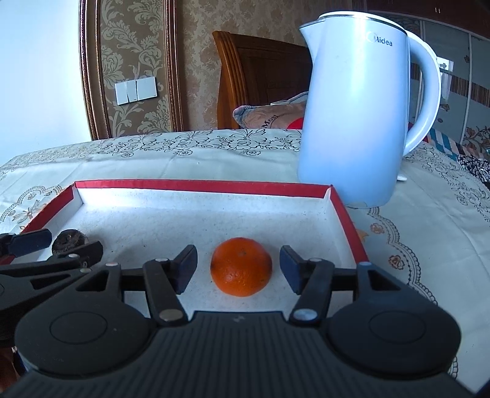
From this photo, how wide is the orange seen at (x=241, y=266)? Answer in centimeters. 4.3
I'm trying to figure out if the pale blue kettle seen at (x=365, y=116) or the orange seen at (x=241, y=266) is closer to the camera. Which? orange
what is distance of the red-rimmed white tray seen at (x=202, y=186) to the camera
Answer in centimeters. 23.9
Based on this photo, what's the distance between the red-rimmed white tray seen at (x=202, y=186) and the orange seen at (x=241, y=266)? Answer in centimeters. 11.7
